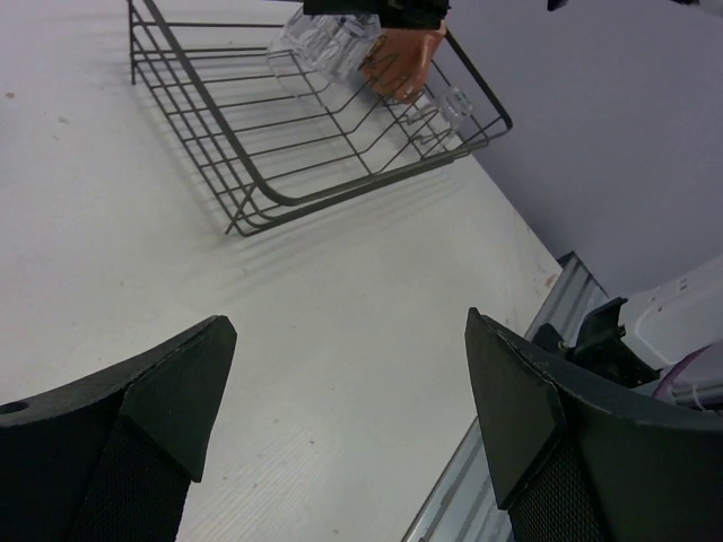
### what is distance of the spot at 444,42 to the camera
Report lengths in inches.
I'd estimate 28.0 inches.

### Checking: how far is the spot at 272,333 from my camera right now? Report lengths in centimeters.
Maybe 39.0 centimeters.

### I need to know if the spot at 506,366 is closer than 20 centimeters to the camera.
Yes.

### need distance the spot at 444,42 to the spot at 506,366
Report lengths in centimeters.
That's roughly 72.7 centimeters.

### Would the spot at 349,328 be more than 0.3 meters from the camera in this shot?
Yes.

